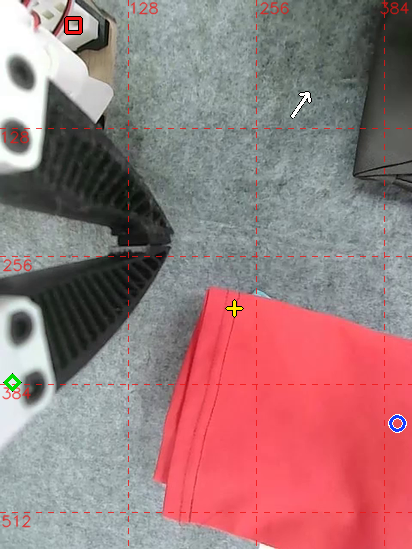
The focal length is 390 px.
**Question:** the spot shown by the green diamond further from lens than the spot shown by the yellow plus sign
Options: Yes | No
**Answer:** No

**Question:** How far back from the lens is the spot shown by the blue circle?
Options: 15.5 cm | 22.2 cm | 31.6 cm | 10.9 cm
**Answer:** 22.2 cm

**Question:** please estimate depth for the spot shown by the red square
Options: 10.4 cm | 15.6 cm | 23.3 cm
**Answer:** 23.3 cm

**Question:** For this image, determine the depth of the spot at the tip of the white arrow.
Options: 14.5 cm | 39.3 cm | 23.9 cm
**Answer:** 23.9 cm

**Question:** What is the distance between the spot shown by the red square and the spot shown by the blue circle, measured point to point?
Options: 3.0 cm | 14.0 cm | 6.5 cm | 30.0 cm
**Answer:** 30.0 cm

